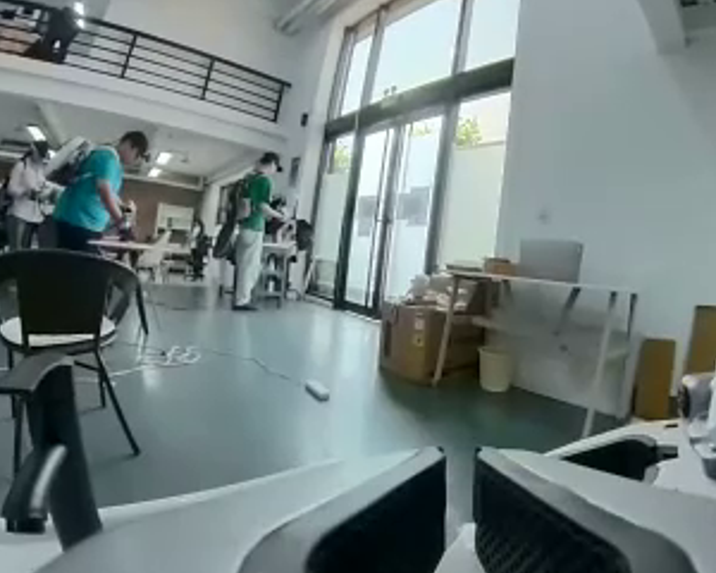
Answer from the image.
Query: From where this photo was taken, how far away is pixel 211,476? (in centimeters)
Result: 116.1 cm from the camera.
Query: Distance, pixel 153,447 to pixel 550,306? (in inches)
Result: 80.6 in
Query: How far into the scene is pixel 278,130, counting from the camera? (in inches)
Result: It's roughly 227.1 in from the lens.
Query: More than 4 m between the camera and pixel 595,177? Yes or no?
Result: No.
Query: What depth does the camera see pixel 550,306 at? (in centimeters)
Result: It's roughly 192.8 cm from the lens.
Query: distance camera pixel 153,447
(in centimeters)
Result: Pixel 153,447 sits about 125.4 cm away.
